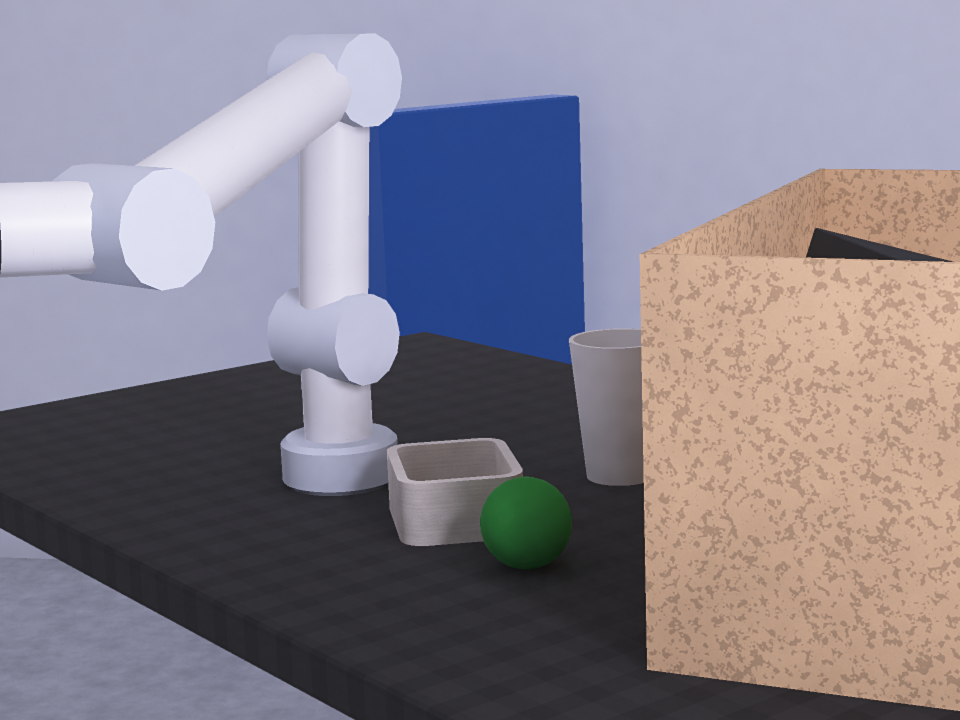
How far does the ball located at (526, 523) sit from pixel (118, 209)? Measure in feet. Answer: around 1.0 ft
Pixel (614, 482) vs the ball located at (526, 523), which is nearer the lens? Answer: the ball located at (526, 523)
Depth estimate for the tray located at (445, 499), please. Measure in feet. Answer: around 3.7 ft
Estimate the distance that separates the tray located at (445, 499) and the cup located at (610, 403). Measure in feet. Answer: around 0.5 ft
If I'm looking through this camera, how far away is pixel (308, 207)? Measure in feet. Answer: around 4.0 ft
